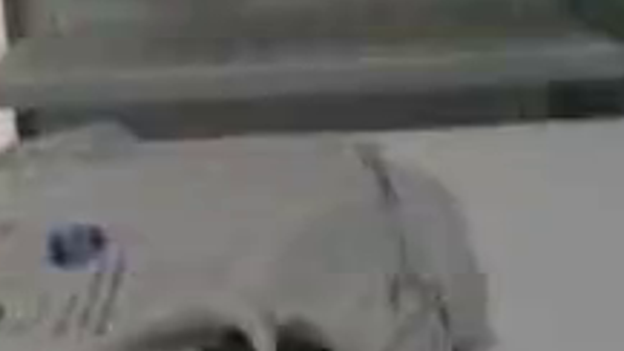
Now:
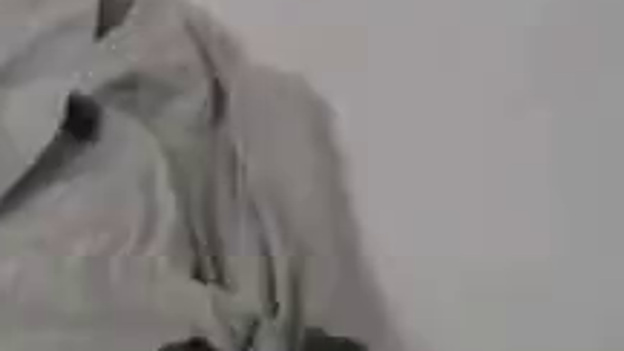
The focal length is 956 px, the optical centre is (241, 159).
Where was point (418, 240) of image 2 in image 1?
out of view
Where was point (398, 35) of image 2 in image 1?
out of view
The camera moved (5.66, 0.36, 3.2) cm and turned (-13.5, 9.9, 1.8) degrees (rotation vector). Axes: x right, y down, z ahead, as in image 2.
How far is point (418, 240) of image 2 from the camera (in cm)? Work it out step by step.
Match in image 1: out of view, so can't triangulate
Depth by eye ≈ 30.6 cm
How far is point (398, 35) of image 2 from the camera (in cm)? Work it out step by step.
Match in image 1: out of view, so can't triangulate
Depth by eye ≈ 44.3 cm
